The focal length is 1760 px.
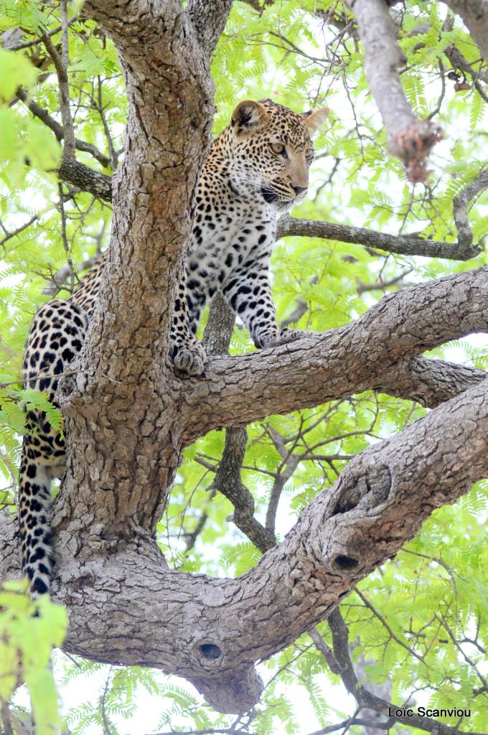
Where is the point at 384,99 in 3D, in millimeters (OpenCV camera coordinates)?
(276, -528, 3469)

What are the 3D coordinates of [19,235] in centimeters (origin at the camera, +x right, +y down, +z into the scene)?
(-206, -121, 1616)

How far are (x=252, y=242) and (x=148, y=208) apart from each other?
5.81 metres

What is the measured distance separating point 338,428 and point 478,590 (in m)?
3.38

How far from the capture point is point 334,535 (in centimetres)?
880

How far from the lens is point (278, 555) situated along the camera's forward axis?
381 inches

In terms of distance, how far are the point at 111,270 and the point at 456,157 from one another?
11801 millimetres

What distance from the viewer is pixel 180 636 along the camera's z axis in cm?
1019

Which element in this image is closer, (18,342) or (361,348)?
(361,348)

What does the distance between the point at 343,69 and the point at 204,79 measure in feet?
12.9

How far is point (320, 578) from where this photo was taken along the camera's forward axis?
927 centimetres

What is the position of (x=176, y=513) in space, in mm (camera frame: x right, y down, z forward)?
(-802, 1727, 20828)

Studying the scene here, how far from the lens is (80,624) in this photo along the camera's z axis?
1065cm

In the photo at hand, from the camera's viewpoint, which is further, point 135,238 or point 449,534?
point 449,534

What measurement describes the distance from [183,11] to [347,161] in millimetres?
12305

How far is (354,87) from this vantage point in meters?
13.3

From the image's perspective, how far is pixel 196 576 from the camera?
1086 cm

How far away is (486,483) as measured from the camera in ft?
47.9

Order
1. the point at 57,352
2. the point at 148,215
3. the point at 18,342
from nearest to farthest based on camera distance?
1. the point at 148,215
2. the point at 57,352
3. the point at 18,342

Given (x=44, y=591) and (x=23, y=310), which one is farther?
(x=23, y=310)

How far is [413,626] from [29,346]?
5709 mm

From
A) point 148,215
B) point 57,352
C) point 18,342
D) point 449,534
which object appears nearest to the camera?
point 148,215

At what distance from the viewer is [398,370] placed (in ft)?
37.3
